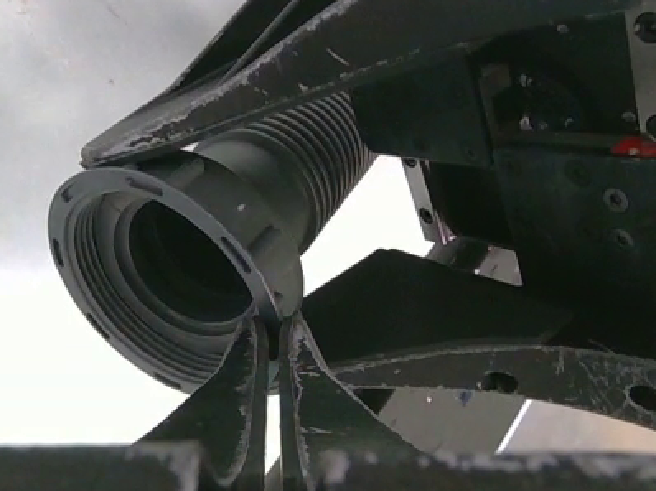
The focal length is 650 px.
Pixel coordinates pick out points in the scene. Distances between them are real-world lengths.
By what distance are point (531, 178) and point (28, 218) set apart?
189 mm

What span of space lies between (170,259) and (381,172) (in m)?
0.218

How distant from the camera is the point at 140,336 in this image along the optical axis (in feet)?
0.557

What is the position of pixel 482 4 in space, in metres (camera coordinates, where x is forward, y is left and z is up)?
(0.117, -0.027, 0.043)

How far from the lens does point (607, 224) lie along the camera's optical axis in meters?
0.148

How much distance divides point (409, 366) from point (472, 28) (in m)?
0.080

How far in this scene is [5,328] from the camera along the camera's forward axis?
0.803 ft

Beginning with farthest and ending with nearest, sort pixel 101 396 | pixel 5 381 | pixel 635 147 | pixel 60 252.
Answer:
pixel 101 396, pixel 5 381, pixel 60 252, pixel 635 147

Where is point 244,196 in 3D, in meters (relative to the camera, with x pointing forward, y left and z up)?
(0.142, 0.018, 0.011)

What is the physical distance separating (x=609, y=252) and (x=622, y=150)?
2.4 centimetres

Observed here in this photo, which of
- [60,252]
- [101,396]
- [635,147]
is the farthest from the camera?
[101,396]

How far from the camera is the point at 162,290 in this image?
6.66 inches

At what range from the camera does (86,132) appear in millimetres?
259

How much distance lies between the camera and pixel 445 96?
167 millimetres

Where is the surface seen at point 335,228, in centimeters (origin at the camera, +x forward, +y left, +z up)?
(35.4, -0.4, 0.9)

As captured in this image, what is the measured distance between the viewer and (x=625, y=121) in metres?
0.143

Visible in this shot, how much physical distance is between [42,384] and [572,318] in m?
0.205

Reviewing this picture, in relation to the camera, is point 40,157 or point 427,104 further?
point 40,157

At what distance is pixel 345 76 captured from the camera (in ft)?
0.419

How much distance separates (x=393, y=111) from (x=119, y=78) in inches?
5.50

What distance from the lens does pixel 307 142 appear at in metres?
0.171

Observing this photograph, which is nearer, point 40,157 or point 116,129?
point 116,129

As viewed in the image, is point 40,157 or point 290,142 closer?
point 290,142
